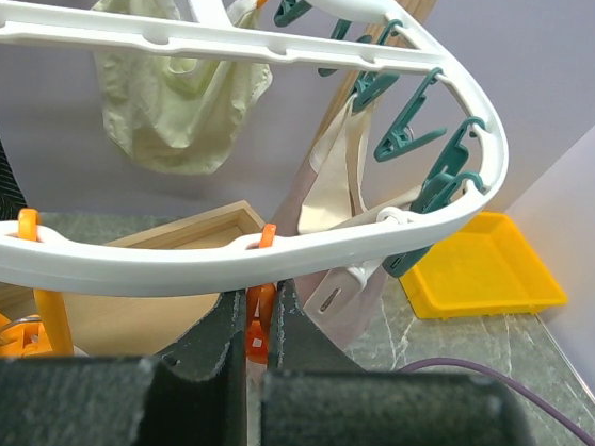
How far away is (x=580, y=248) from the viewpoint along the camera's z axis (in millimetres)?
879

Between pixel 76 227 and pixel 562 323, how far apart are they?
3.193 feet

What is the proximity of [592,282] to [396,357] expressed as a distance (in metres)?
0.484

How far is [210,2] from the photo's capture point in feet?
0.706

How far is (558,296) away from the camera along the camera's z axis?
87.5 centimetres

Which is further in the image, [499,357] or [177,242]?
[499,357]

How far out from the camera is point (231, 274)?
12.2cm

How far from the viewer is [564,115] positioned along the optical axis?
820 millimetres

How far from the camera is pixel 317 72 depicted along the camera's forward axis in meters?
0.594

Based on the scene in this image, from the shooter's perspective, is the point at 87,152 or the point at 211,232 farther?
the point at 211,232

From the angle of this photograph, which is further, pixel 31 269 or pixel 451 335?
pixel 451 335

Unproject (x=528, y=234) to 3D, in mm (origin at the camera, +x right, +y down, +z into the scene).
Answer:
(537, 28, 982)

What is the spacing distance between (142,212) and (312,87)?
0.340 meters

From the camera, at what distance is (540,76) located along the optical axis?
0.724 meters

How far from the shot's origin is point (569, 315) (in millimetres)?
891

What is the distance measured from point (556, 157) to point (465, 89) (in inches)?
31.78

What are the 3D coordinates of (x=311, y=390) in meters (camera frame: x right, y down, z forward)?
(0.001, 0.013, 0.032)

